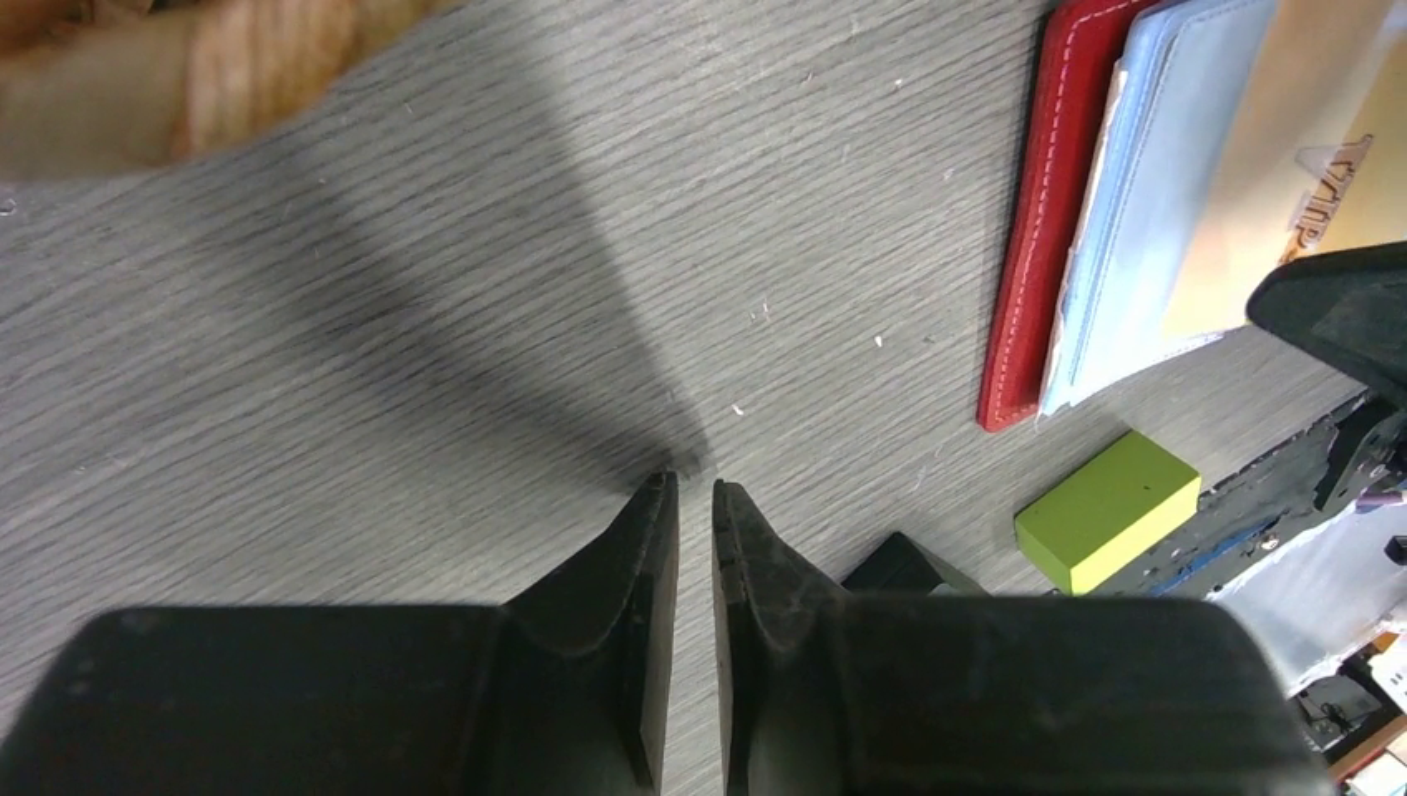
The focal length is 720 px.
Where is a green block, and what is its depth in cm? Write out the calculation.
Position in the image: (1115, 506)
Endpoints: (1036, 566), (1180, 459)
Size in the image = √((1180 − 1036)² + (566 − 459)²) = 179 px
True size ≈ 5.4 cm
Depth = focal length × true size ÷ size in the image = 720 × 5.4 ÷ 179 = 21.7 cm
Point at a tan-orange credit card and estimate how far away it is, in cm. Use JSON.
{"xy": [1306, 198], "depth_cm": 16.9}
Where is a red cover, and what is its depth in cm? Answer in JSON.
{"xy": [1062, 108], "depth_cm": 13.0}
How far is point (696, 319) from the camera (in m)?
0.130
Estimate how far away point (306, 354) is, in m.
0.103
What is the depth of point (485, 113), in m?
0.095
